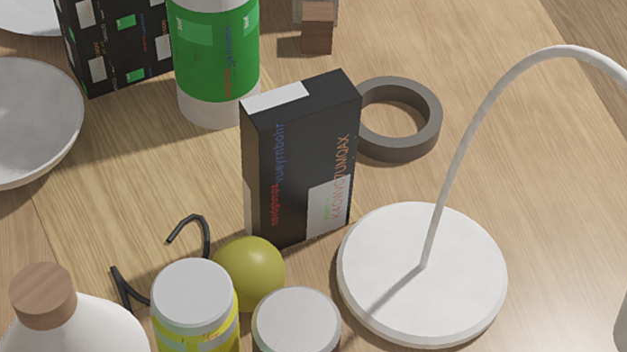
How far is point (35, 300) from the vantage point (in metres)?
0.413

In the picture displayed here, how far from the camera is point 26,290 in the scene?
41.7cm

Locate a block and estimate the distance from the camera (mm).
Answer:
[317, 28], 959 mm

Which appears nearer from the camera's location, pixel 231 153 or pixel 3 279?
pixel 3 279

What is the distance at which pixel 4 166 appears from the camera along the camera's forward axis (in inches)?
33.91

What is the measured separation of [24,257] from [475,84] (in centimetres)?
50.7

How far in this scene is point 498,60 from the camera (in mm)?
992

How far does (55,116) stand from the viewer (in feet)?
2.928

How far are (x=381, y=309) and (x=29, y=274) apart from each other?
0.394m

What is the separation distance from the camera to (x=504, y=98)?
0.954 metres

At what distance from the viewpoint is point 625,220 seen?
852mm

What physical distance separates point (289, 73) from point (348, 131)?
258 millimetres

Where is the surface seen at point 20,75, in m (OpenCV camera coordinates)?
(-0.303, -0.104, 0.901)

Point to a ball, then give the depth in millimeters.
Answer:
[251,269], 724 millimeters

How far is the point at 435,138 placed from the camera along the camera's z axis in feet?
2.929

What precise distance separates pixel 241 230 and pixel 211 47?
0.176m

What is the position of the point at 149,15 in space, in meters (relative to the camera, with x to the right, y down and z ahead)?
(-0.167, -0.164, 0.890)
